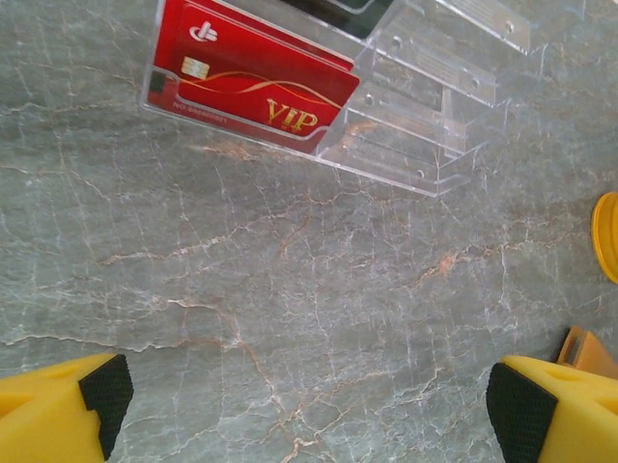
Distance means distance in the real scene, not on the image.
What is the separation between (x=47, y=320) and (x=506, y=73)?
1.211ft

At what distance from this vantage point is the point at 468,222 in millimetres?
282

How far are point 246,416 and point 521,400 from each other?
5.82 inches

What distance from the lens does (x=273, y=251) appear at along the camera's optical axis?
0.688ft

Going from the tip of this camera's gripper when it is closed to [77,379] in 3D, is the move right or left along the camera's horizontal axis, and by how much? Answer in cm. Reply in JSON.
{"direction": "left", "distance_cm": 4.6}

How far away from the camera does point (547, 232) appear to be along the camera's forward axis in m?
0.324

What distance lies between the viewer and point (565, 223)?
33.8cm

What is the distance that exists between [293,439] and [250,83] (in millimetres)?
184

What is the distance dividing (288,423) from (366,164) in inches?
6.28

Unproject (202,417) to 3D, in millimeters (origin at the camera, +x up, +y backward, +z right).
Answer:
(-90, -184, -50)

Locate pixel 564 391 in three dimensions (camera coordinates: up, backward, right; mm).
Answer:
(-30, -71, 49)

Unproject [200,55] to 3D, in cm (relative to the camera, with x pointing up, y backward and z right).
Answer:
(7.8, -16.5, -4.6)

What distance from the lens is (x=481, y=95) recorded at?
0.233 m

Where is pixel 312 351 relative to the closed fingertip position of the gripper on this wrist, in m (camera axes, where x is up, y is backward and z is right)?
(-0.032, -0.120, 0.003)

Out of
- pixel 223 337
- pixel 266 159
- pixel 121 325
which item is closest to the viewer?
pixel 121 325

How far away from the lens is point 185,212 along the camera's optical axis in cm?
19.1

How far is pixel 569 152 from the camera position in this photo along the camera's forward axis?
353 mm

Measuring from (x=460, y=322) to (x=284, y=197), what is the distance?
0.156 meters

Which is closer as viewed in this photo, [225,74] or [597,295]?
[225,74]

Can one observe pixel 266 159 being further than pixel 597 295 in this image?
No

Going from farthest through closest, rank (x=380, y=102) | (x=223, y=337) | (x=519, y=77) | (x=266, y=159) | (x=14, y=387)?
(x=519, y=77) → (x=380, y=102) → (x=266, y=159) → (x=223, y=337) → (x=14, y=387)

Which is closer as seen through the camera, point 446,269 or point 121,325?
point 121,325

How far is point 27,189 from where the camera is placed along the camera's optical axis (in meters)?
0.162

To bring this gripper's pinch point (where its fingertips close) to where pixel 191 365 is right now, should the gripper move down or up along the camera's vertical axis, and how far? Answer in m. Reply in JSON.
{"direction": "down", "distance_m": 0.030}

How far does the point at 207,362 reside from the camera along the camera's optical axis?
0.615 feet

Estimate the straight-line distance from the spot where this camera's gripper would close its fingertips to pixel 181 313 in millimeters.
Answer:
110
